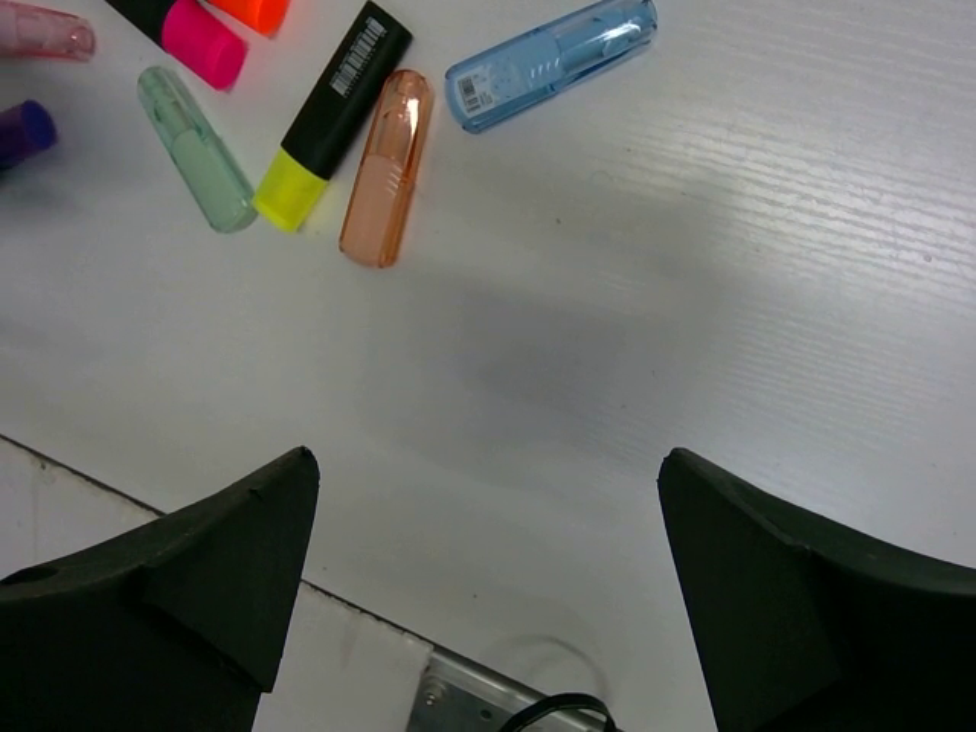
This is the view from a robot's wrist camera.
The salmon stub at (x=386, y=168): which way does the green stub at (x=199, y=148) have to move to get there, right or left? right
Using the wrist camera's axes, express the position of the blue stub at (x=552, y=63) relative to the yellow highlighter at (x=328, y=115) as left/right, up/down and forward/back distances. right: 9.4 centimeters, up: 0.6 centimeters and back: 3.1 centimeters
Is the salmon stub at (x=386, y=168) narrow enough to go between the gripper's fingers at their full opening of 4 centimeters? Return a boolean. true
